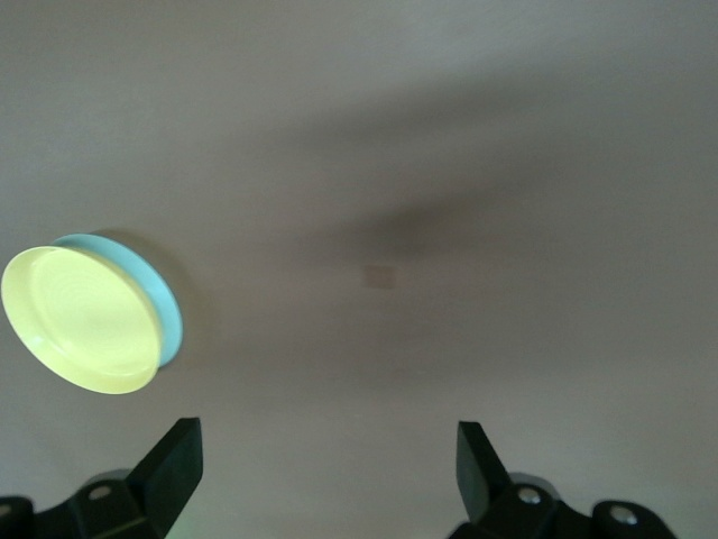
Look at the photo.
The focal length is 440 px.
I want to know how far point x=614, y=283 is from the yellow plate seen at x=77, y=318.
21.7in
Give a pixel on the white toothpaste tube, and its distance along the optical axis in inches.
white toothpaste tube not visible
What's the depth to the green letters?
not in this picture
Check which of point x=453, y=451 and point x=259, y=65 is farther from the camera.
point x=453, y=451
